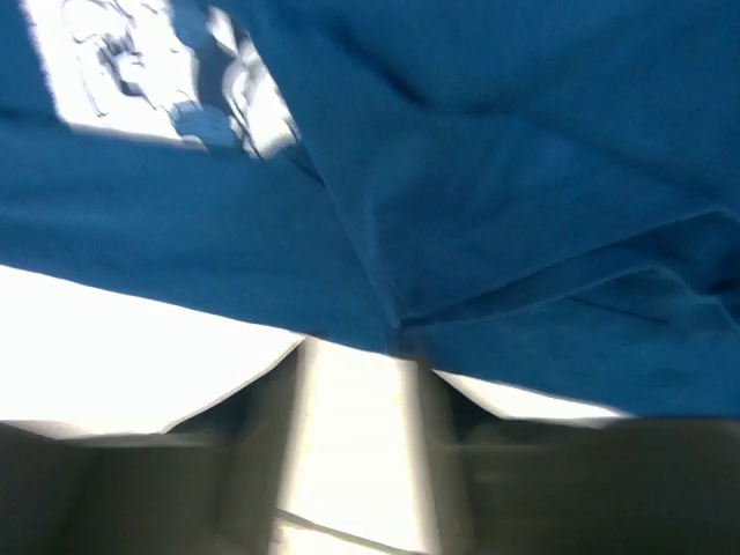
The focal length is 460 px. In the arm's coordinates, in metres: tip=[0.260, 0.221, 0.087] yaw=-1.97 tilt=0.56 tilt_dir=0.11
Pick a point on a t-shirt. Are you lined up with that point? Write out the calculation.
T-shirt: at (494, 185)
Going straight down, the gripper lands at: (397, 277)
Gap right in the picture ≈ 0.037 m
Gap up in the picture ≈ 0.042 m
Picture right, in the arm's axes = (cos(yaw), sin(yaw)) = (cos(-1.97), sin(-1.97)) = (-0.389, -0.921)
Picture up, in the arm's axes = (-sin(yaw), cos(yaw)) = (0.921, -0.389)
Move = gap right × picture right + gap up × picture up = 0.037 × (-0.389, -0.921) + 0.042 × (0.921, -0.389) = (0.024, -0.050) m
Goal = tip + move = (0.260, 0.221) + (0.024, -0.050) = (0.284, 0.171) m
Length of the move = √(0.024² + (-0.050)²) = 0.055 m
Lined up (within 0.02 m)? 0.055 ≥ 0.02, so no
